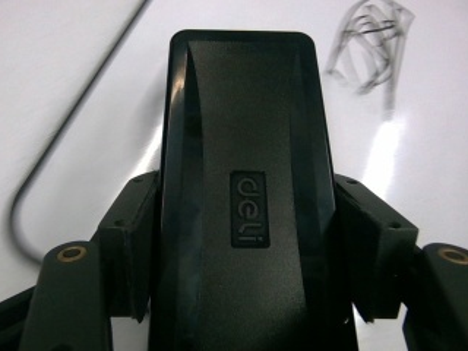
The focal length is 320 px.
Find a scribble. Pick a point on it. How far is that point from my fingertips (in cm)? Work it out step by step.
Where the fingertips would meet: at (240, 196), depth ≈ 11.4 cm
Scribble: at (369, 41), depth ≈ 14.6 cm
Forward = object depth − fingertip depth = 14.6 − 11.4 = 3.2 cm
Right of the fingertips ≈ 6.2 cm
Down from the fingertips ≈ -7.0 cm
Straight-line distance = √(forward² + right² + down²) = √(3.2² + 6.2² + (-7.0)²) = 9.9 cm
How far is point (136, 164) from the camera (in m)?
0.123
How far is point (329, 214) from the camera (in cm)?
7.9
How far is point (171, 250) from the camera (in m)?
0.073
